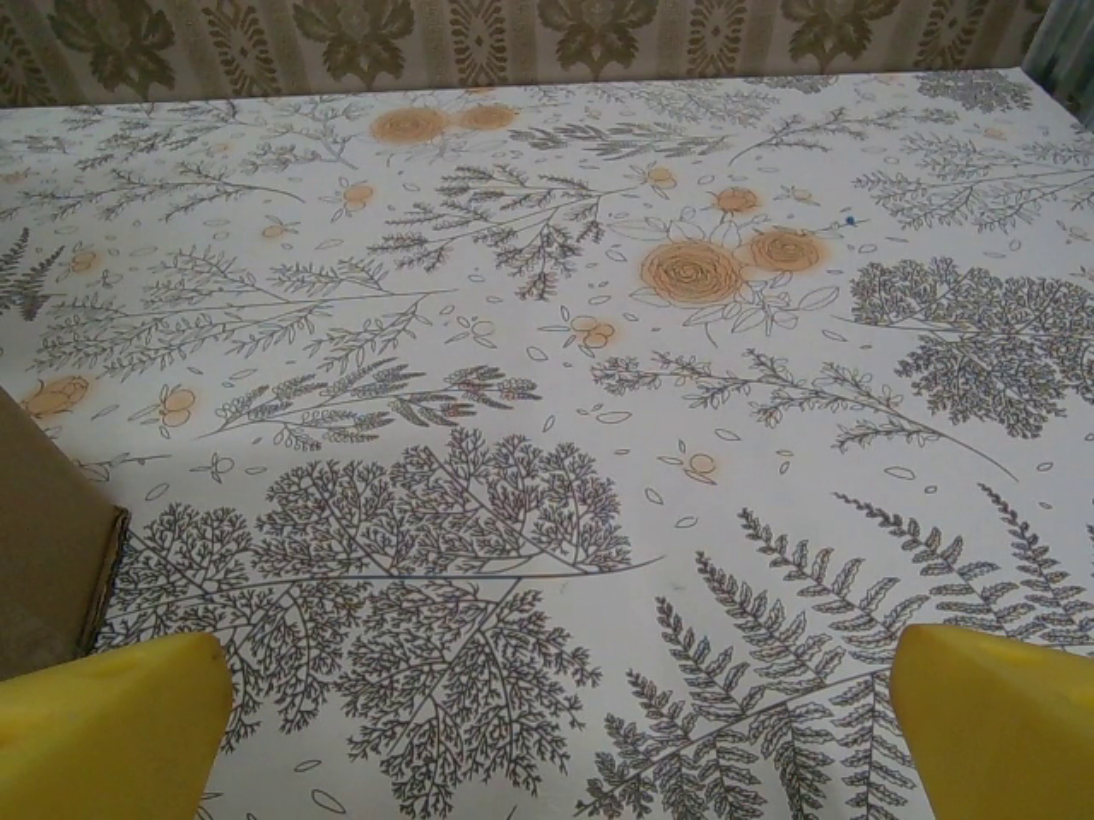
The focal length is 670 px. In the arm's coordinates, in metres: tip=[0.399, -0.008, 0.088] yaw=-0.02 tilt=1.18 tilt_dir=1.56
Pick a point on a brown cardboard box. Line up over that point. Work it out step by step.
Brown cardboard box: pixel (62, 533)
Spot straight below the gripper: (569, 793)
Error right in the image ≈ -0.128 m
Error up in the image ≈ 0.056 m
Image right, in the arm's axes = (cos(yaw), sin(yaw)) = (cos(-0.02), sin(-0.02)) = (1.000, -0.020)
Image up, in the arm's axes = (-sin(yaw), cos(yaw)) = (0.020, 1.000)
Move = error right * image right + error up * image up = -0.128 * (1.000, -0.020) + 0.056 * (0.020, 1.000) = (-0.127, 0.059) m
New position = tip + move = (0.399, -0.008) + (-0.127, 0.059) = (0.272, 0.051) m
Distance to move = sqrt((-0.127)^2 + 0.059^2) = 0.140 m
Lined up to begin with (within 0.02 m)? 0.140 >= 0.02, so no
